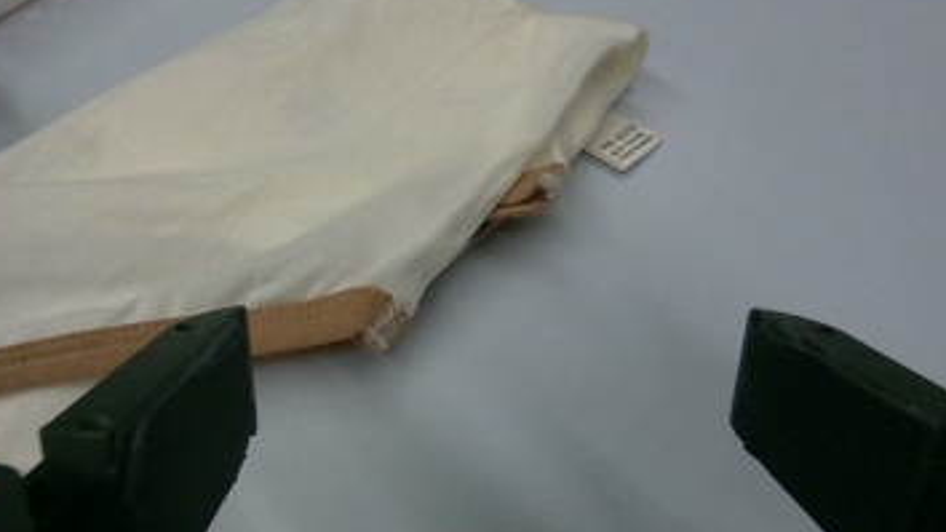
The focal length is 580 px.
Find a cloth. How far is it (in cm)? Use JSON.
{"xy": [255, 156], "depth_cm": 19.8}
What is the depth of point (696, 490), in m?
0.128
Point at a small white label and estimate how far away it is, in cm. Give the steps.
Location: (626, 143)
Edge pixels: (599, 132), (644, 154)
Apparent span = sqrt((644 - 599)^2 + (154 - 132)^2) = 50 px
Physical span: about 1.6 cm
Distance from the camera = focal length * physical span / apparent span = 580 * 1.6 / 50 = 18.6 cm
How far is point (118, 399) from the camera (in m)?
0.066
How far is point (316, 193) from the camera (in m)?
0.184
